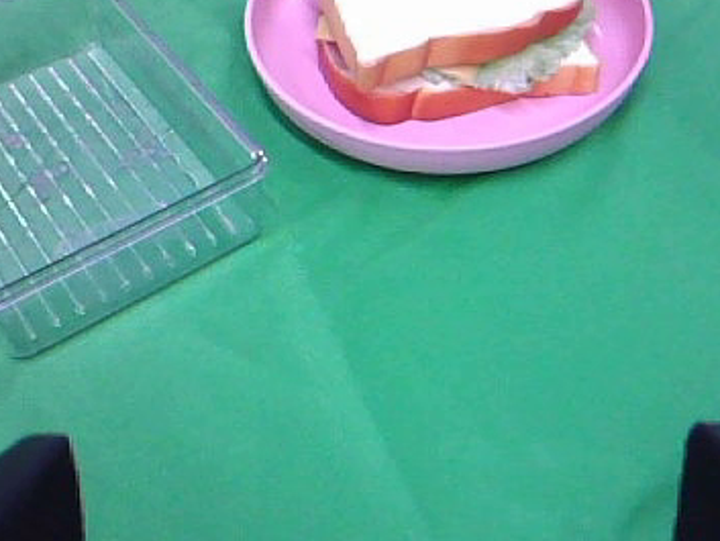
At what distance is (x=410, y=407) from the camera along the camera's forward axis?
1.344 ft

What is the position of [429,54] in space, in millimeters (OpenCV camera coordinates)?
(33, -104, 480)

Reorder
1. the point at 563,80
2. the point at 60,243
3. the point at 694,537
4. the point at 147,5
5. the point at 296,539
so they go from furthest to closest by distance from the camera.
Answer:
the point at 147,5
the point at 563,80
the point at 60,243
the point at 296,539
the point at 694,537

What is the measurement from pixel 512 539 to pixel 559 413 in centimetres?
5.8

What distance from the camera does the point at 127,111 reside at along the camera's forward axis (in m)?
0.522

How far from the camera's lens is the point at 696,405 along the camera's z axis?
40.7 cm

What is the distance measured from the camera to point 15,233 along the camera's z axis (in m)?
0.472

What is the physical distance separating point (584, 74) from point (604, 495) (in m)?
0.217

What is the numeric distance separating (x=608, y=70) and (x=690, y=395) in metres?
0.181

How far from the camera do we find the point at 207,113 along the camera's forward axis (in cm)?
46.2

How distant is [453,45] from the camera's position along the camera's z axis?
0.479 meters

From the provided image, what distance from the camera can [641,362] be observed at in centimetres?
42.0

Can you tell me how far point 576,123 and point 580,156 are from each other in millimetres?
26

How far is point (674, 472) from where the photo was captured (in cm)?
39.0

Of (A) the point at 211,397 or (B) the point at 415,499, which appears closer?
(B) the point at 415,499

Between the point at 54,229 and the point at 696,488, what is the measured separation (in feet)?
1.318

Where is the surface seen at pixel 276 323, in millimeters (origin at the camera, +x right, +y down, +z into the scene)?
(-36, 23, 437)

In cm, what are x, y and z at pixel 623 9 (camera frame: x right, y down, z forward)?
(13.9, -13.8, 52.6)

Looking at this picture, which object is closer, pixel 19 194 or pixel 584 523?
pixel 584 523

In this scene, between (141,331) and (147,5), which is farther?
(147,5)

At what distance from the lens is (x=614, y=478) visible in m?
0.389

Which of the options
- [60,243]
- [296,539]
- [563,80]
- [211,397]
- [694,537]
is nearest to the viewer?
[694,537]

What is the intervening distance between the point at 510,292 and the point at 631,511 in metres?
0.107
